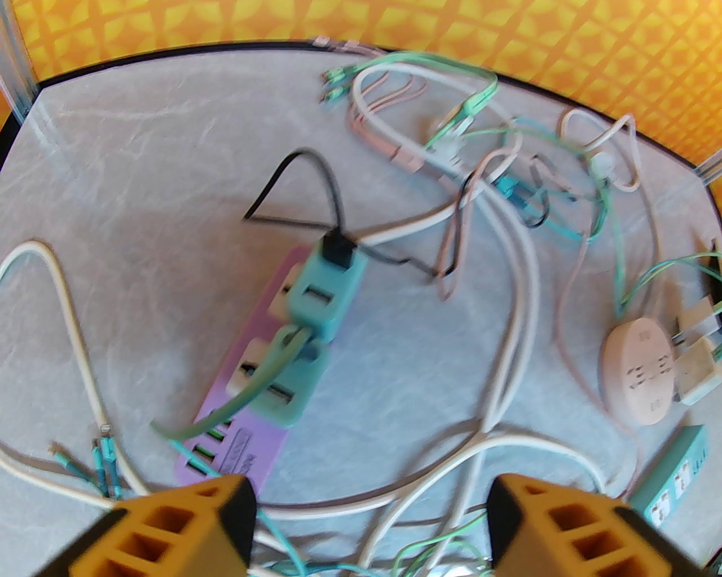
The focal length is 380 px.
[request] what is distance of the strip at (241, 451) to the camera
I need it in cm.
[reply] 20.9 centimeters
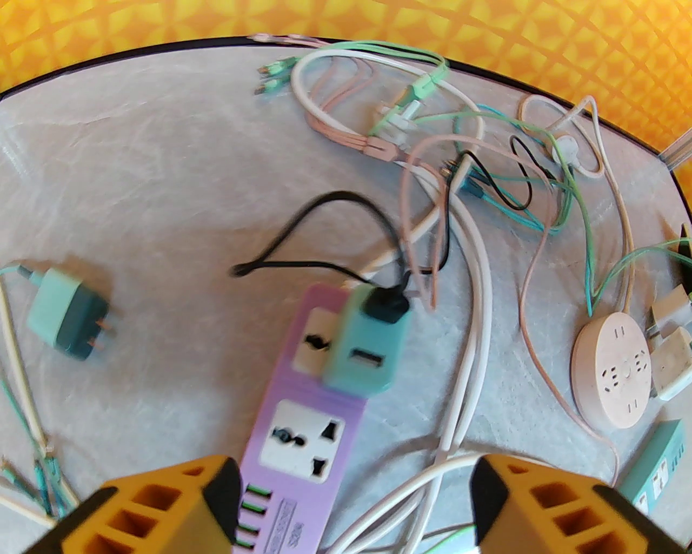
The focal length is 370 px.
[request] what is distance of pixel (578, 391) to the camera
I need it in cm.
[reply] 23.2 centimeters
